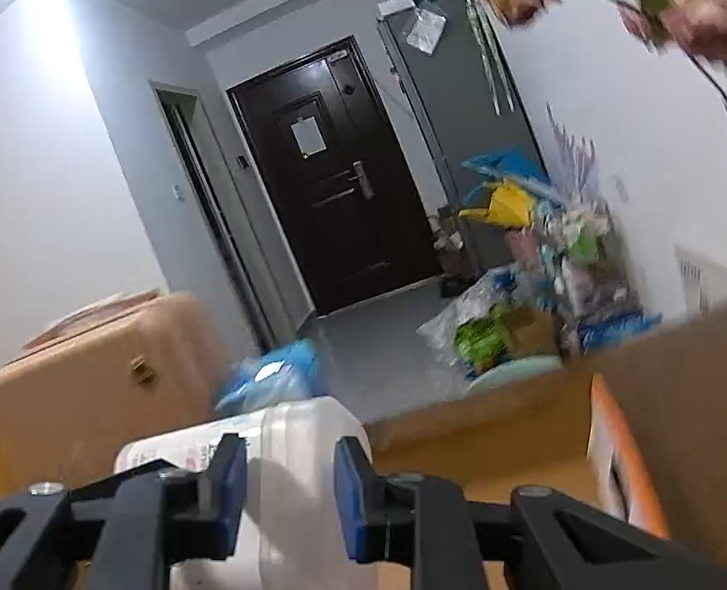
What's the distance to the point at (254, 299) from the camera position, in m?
3.999m
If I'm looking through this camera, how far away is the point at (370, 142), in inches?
183.1in
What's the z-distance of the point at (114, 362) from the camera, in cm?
58.6cm
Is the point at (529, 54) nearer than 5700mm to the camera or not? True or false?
true
